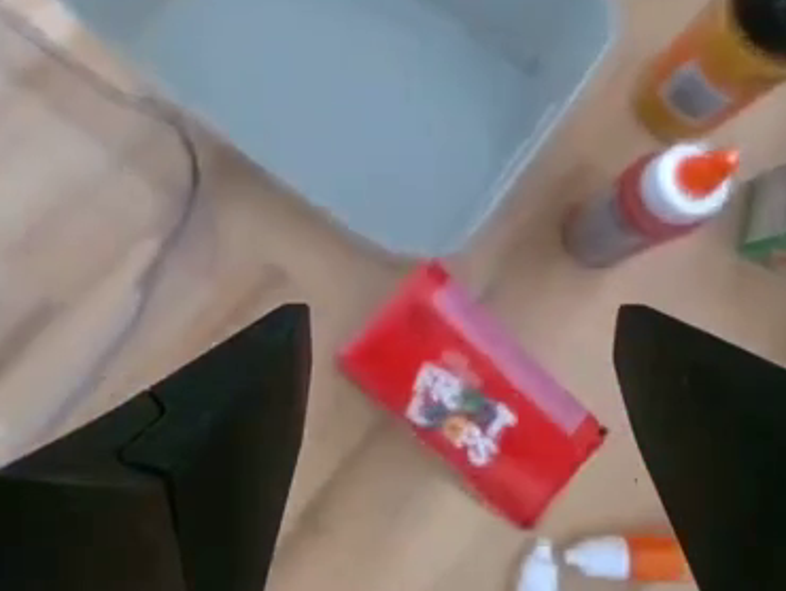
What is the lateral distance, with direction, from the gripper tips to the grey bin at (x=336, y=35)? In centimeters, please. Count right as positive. -4.5
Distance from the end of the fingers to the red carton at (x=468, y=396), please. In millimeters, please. 87
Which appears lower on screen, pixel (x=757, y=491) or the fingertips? pixel (x=757, y=491)
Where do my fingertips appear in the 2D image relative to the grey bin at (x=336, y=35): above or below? below
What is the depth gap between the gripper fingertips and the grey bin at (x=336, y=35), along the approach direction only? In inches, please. 10.2
